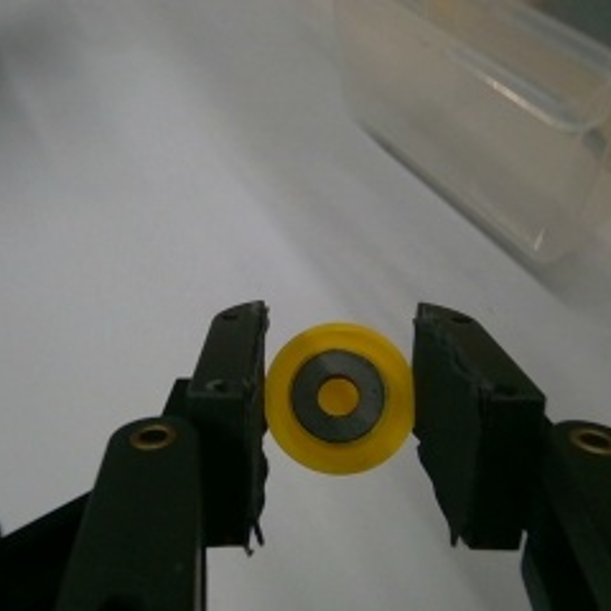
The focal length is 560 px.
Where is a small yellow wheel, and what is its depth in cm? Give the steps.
Location: (339, 378)
Edge pixels: (339, 324), (339, 472)
Size in the image = 472 − 324 = 148 px
Real size ≈ 2.3 cm
Depth = focal length × real size / size in the image = 560 × 2.3 / 148 = 8.7 cm
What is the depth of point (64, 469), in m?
0.198
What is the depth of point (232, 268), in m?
0.231
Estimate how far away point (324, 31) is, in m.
0.301
